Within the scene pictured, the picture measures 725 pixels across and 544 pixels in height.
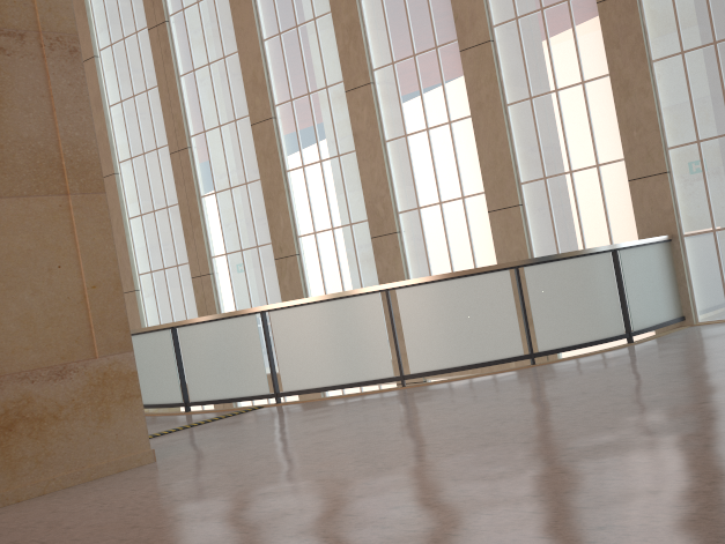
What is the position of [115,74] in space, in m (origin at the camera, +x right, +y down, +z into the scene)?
(-7.21, -5.75, 29.84)

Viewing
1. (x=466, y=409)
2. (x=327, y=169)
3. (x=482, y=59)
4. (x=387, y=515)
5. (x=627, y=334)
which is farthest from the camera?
(x=327, y=169)

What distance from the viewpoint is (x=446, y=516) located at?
23.6 ft

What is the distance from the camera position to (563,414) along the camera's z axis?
36.4ft

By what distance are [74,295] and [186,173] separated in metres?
15.8

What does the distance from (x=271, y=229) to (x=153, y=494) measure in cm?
1609

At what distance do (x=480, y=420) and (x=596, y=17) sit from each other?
11.3 m

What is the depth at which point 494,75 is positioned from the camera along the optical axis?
2156 centimetres

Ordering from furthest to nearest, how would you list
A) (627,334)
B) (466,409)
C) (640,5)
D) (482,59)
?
(482,59) → (640,5) → (627,334) → (466,409)

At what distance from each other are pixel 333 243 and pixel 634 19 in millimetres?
9035

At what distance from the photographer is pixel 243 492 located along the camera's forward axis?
9.65 m

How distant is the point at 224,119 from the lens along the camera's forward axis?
88.9ft

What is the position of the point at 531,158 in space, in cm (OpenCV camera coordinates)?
(351, -235, 2135)

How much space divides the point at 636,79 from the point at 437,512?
556 inches

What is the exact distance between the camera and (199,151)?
91.4 ft

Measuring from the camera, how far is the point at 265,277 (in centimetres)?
2669

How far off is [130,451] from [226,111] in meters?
15.6

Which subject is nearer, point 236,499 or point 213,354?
point 236,499

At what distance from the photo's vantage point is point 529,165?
843 inches

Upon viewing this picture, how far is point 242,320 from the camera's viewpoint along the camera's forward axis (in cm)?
1829

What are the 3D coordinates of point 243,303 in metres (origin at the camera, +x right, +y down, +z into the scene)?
(-3.19, 0.84, 27.32)

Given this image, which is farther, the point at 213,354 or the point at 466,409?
the point at 213,354

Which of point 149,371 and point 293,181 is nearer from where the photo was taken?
point 149,371
